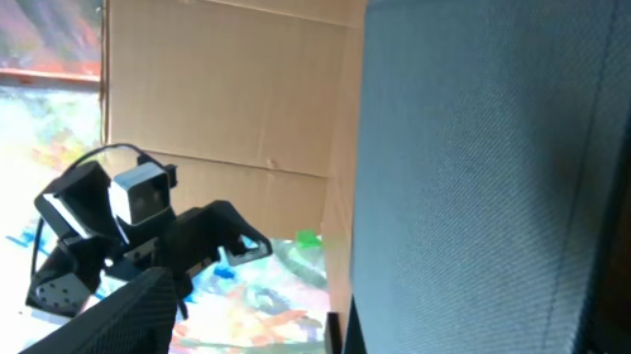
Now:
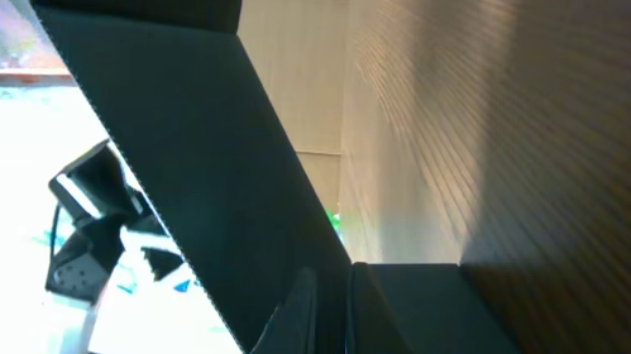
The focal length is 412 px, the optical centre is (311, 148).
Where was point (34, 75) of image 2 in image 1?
[33, 76]
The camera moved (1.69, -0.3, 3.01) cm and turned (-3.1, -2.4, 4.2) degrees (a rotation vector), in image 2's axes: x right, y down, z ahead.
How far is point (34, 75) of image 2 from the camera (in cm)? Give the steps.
Same point in image 1: (33, 76)
Lens distortion: small
Corrected for the turn = (33, 76) rotated by (3.1, 2.4, -4.2) degrees = (50, 75)
Disparity in x = 50 - 34 = 16 px
Pixels from centre = 50 - 311 = -261 px
Depth = (focal length × move right - pixels from centre × move ahead) / disparity = (412 × 1.69 - (-261) × 3.01) / 16 = (696.28 - (-785.61)) / 16 = 1481.89 / 16 = 92.6 cm
